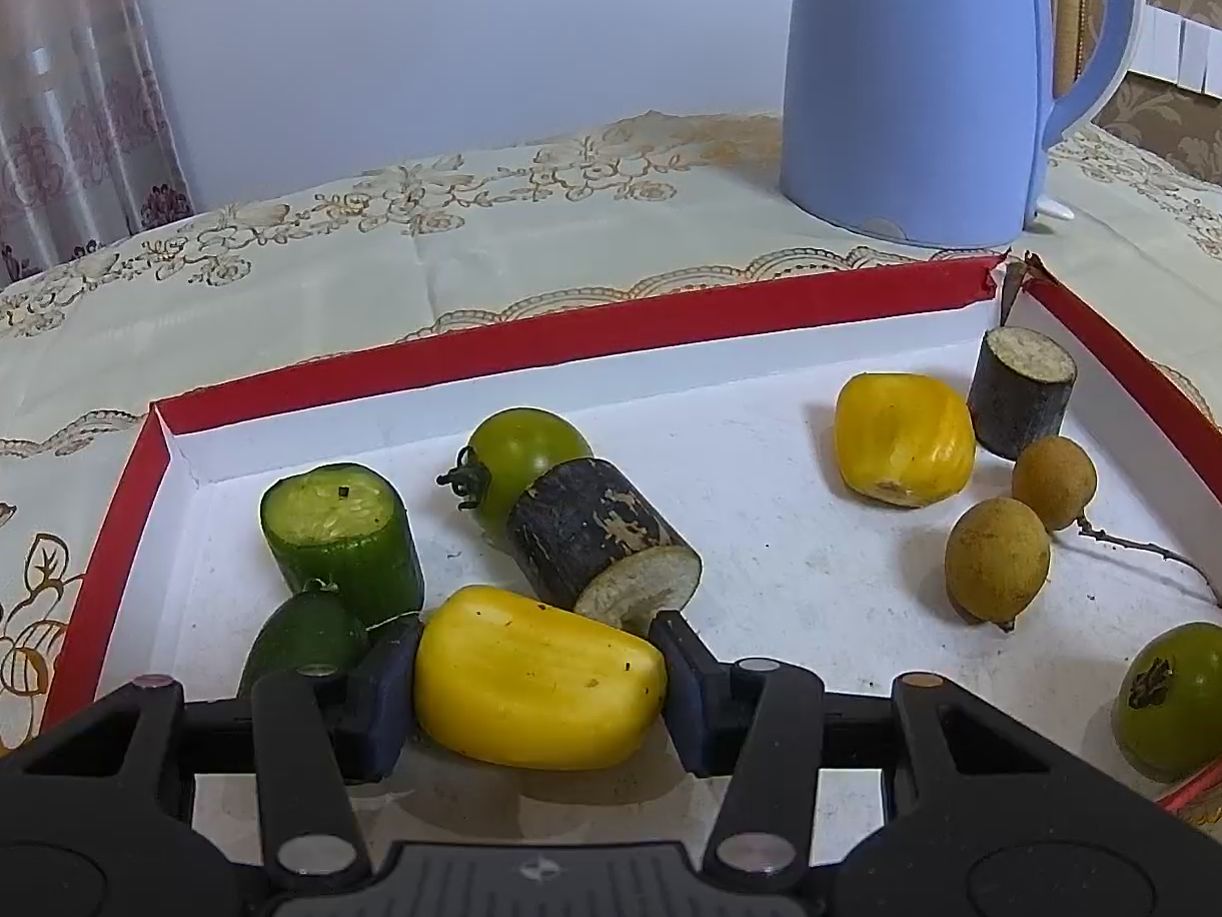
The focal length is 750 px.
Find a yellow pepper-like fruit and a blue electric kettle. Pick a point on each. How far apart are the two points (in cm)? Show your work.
Yellow pepper-like fruit: pixel (519, 681), depth ≈ 12.8 cm
Blue electric kettle: pixel (925, 116), depth ≈ 30.1 cm
Gap in the image plane ≈ 27.8 cm
Depth gap = 30.1 - 12.8 = 17.3 cm
Total distance = √(gap in the image plane² + depth gap²) = √(27.8² + 17.3²) = 32.7 cm
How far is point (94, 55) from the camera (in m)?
0.90
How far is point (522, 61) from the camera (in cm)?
93.2
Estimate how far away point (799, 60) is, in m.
0.34
